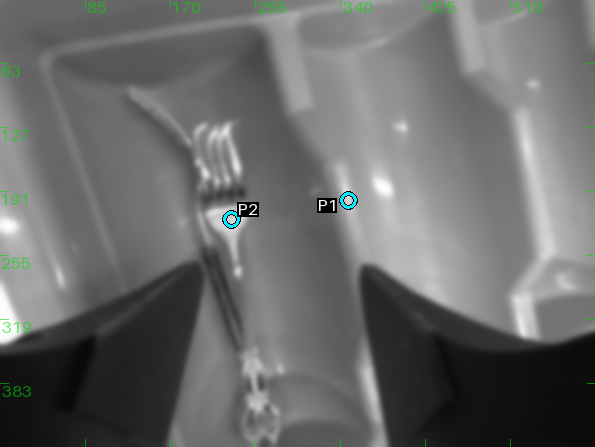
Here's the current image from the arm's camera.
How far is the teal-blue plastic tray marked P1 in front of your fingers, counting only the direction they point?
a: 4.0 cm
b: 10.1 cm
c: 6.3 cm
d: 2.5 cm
a: 4.0 cm
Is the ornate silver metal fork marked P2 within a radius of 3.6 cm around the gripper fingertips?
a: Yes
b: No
b: No
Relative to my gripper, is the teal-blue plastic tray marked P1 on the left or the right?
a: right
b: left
a: right
